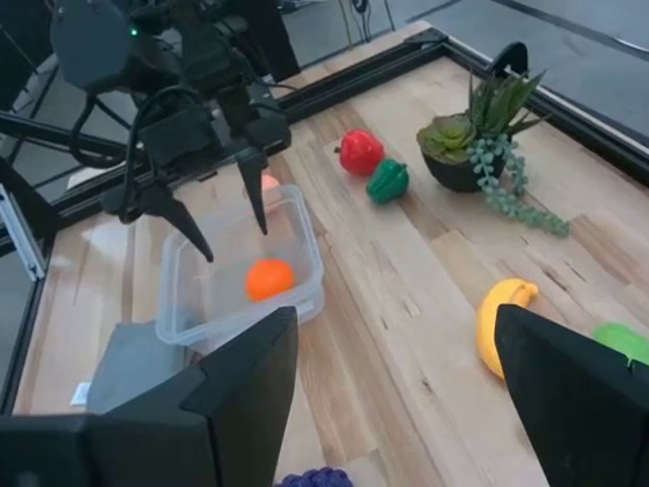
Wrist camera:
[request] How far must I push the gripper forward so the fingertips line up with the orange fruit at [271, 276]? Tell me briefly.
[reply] 32.2 centimetres in the pointing direction.
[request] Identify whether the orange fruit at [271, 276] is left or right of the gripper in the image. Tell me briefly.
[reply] Left, as far as I can tell.
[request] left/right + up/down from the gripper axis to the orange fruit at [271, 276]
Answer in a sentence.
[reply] The gripper should go 10.1 centimetres left and 13.5 centimetres down.
